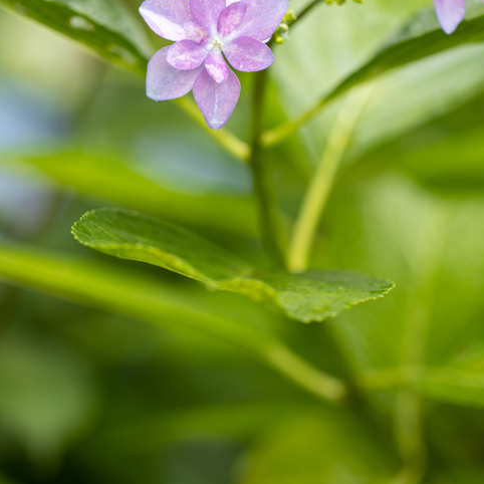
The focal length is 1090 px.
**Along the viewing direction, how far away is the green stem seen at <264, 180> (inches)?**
9.8

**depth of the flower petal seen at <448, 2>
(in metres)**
0.226

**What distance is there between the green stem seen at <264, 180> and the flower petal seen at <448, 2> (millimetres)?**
59

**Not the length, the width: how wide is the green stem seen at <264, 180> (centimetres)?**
0.4

